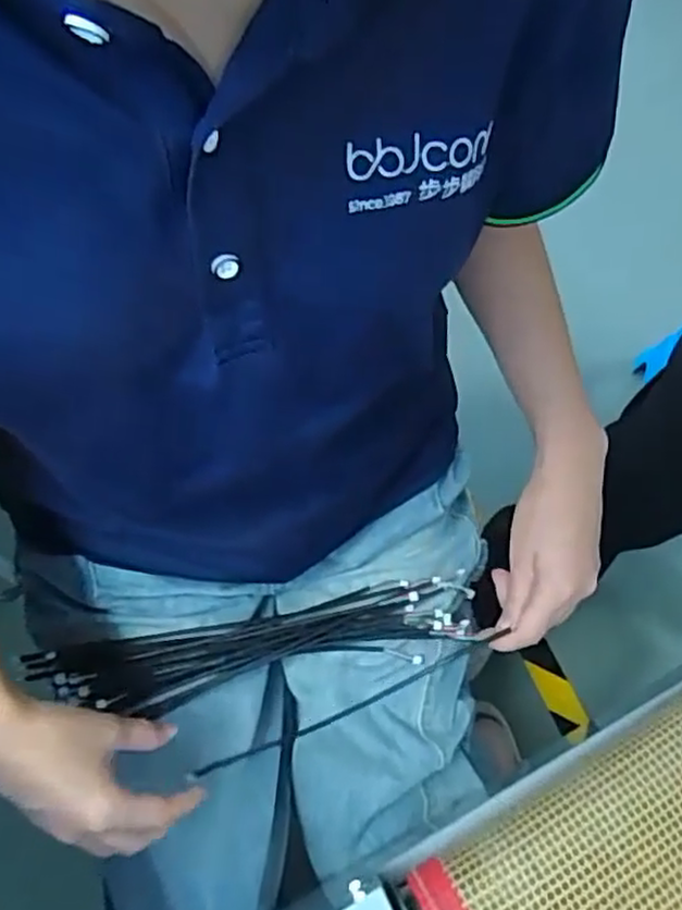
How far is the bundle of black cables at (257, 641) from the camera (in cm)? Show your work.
Opposite edges: (31, 681), (469, 598)
Actual size: about 32.0 cm
Size in pixels = sqrt((469 - 31)^2 + (681 - 598)^2) = 446 px
Focal length: about 730 px
Distance from the camera = focal length * actual size / size in pixels = 730 * 32.0 / 446 = 52.4 cm
